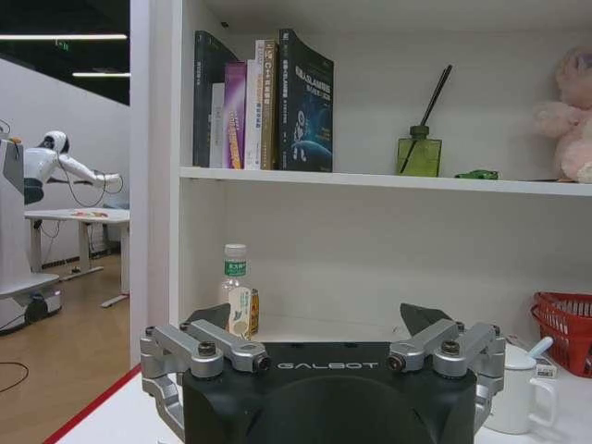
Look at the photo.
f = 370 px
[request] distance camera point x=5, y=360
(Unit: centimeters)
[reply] Estimated at 210.1 cm.
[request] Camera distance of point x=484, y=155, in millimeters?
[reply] The depth is 788 mm.
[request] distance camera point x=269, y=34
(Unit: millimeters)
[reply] Close to 799 mm.
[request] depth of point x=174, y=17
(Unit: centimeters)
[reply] About 62.3 cm from the camera.
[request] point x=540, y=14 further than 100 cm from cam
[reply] no
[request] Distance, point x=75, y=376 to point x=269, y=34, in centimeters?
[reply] Around 204.0 cm.
